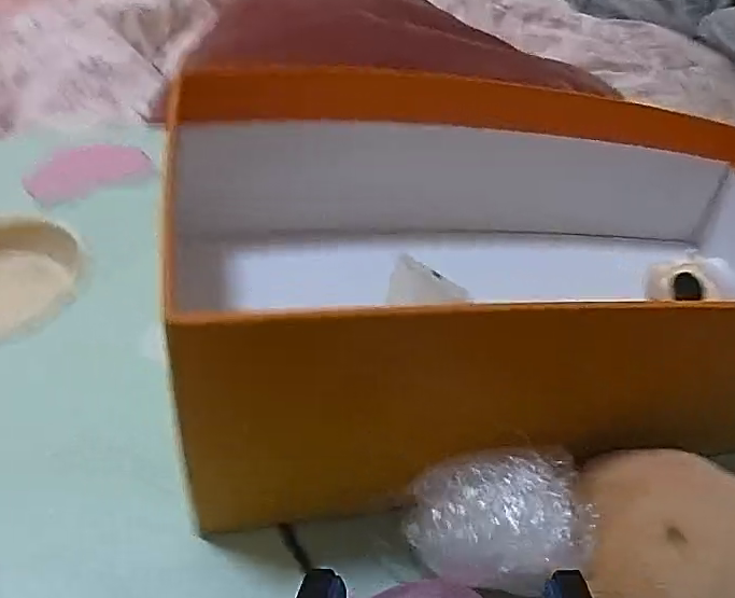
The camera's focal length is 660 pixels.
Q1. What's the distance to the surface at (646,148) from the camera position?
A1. Around 25.2 centimeters.

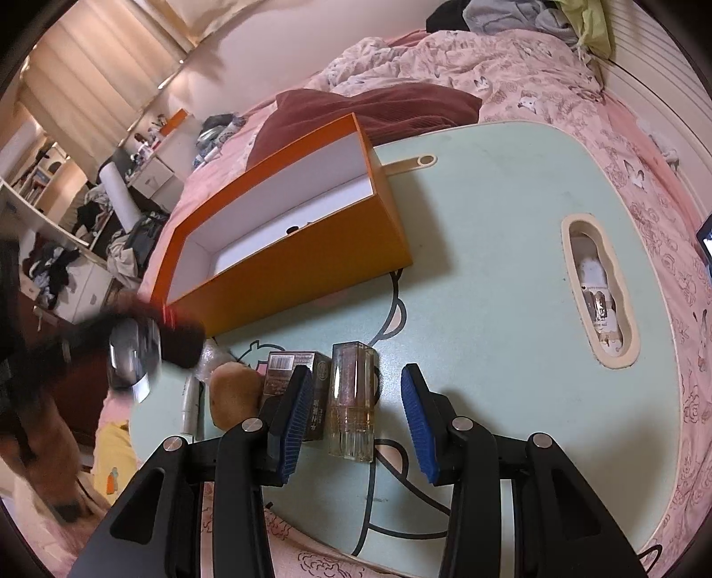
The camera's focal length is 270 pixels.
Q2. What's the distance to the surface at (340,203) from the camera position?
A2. Around 24.3 centimeters.

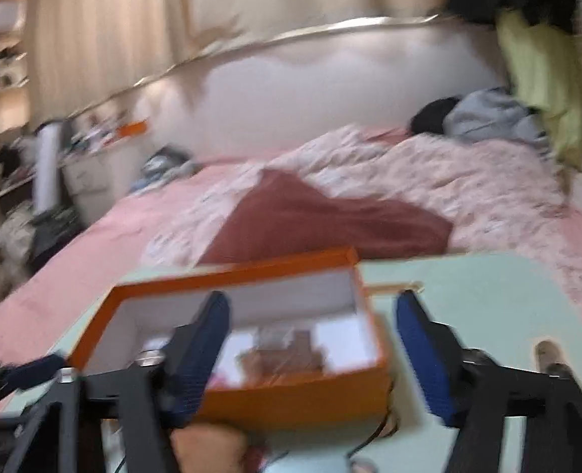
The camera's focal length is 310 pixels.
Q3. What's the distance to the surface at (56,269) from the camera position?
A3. Around 87.6 centimeters.

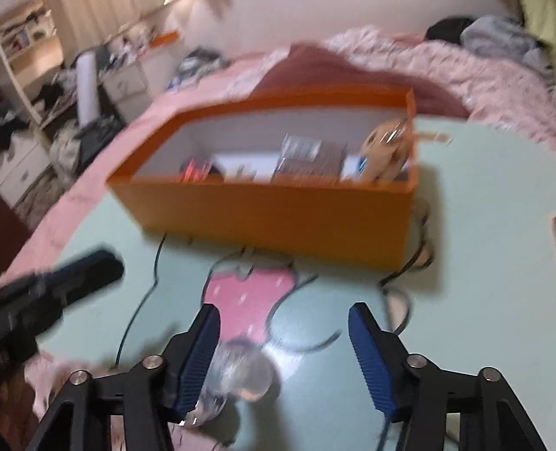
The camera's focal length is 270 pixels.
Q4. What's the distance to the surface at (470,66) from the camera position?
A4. Around 56.6 centimeters.

